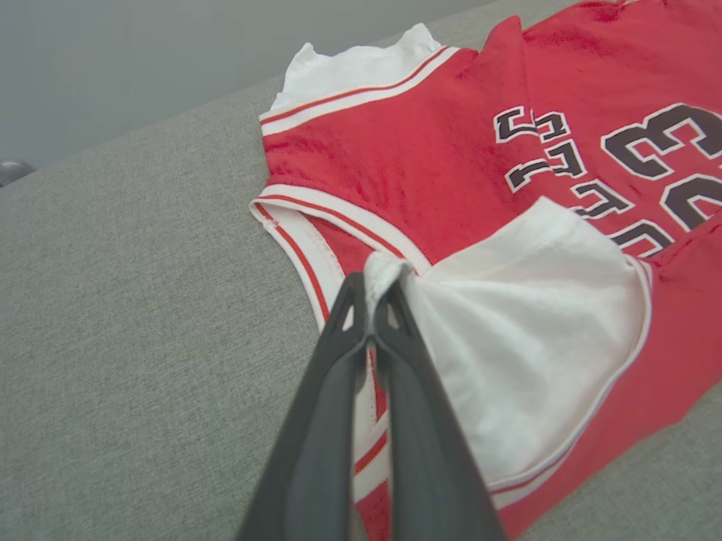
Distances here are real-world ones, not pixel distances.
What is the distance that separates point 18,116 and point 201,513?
0.560 meters

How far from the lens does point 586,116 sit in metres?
0.237

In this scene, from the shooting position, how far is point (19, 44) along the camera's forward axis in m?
0.382

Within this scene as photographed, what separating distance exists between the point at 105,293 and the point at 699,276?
315mm

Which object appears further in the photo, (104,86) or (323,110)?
(104,86)

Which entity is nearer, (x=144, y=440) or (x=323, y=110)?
(x=144, y=440)

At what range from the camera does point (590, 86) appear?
25.2 cm

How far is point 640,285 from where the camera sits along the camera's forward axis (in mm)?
148

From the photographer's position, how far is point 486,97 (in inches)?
9.22

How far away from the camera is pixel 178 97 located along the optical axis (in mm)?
502

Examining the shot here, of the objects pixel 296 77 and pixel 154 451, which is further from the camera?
pixel 296 77

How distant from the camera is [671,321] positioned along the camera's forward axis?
0.167m

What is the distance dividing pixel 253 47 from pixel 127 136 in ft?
0.890

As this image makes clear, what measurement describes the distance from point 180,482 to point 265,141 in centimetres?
20.1

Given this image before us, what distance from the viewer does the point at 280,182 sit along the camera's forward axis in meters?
0.223

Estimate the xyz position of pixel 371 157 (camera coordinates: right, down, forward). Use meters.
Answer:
(0.007, -0.071, 0.229)

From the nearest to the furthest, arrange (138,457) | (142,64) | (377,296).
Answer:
(377,296)
(138,457)
(142,64)

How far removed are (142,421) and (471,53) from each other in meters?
0.308

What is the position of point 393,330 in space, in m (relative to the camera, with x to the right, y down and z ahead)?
(0.007, 0.013, 0.082)

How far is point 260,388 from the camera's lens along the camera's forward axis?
0.573 feet

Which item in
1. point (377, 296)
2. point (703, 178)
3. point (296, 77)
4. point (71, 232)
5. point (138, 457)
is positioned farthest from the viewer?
point (296, 77)

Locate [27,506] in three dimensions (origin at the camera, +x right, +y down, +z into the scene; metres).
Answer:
(-0.153, 0.109, 0.160)

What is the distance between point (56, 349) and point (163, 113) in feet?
1.421
